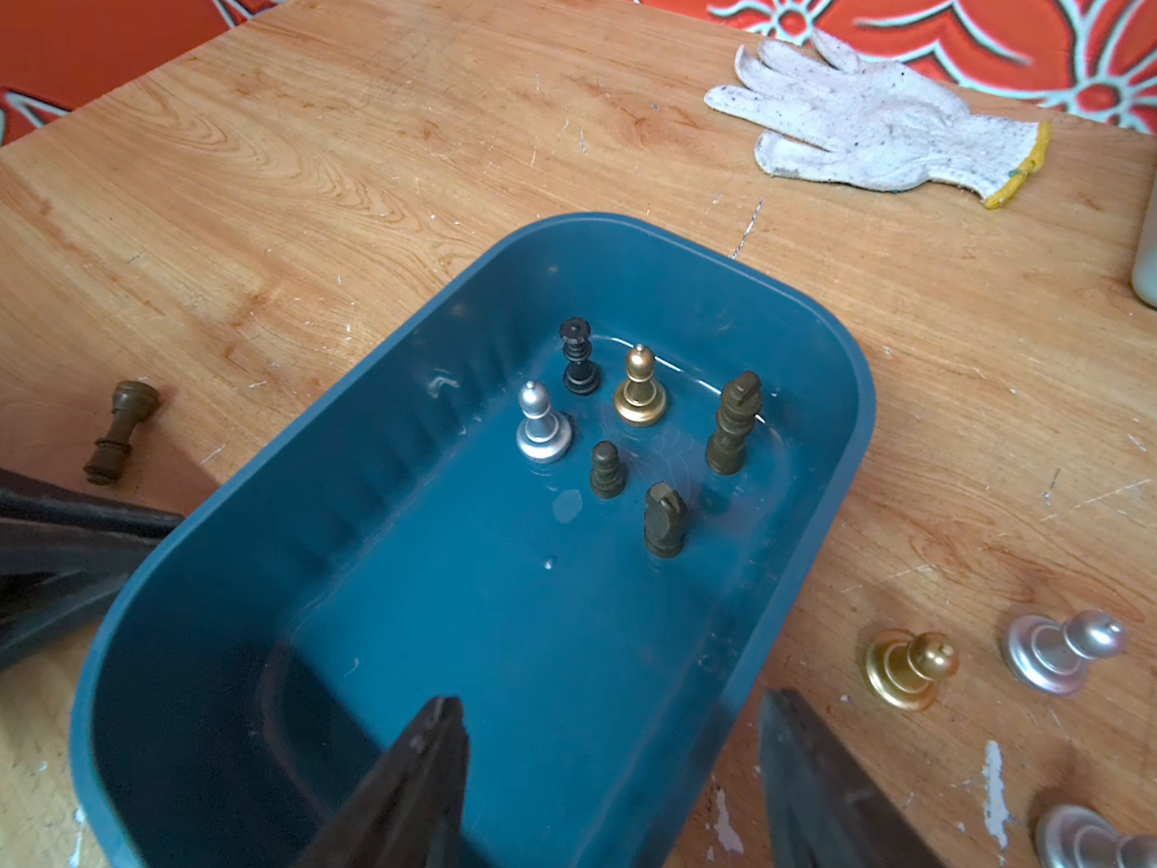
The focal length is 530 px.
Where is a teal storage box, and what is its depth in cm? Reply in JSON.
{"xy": [441, 603], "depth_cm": 21.6}
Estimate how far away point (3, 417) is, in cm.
28.4
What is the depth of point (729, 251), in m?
0.321
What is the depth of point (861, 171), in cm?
34.1
